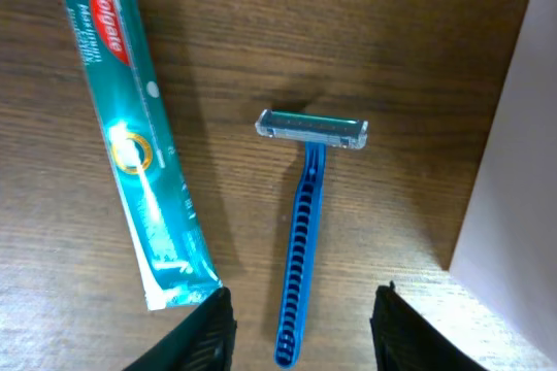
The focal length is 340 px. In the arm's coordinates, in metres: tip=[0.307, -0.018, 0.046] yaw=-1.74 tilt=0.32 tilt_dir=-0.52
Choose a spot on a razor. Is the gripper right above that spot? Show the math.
Razor: at (304, 227)
Spot straight below the gripper: (291, 245)
Offset right in the picture ≈ 0.006 m
Offset up in the picture ≈ 0.008 m
Picture right, in the arm's axes = (cos(yaw), sin(yaw)) = (cos(-1.74), sin(-1.74)) = (-0.168, -0.986)
Picture up, in the arm's axes = (-sin(yaw), cos(yaw)) = (0.986, -0.168)
Move = offset right × picture right + offset up × picture up = 0.006 × (-0.168, -0.986) + 0.008 × (0.986, -0.168) = (0.007, -0.007) m
Goal = tip + move = (0.307, -0.018) + (0.007, -0.007) = (0.314, -0.025) m
Distance to move = √(0.007² + (-0.007)²) = 0.010 m
Lined up (within 0.02 m)? 0.010 < 0.02, so yes
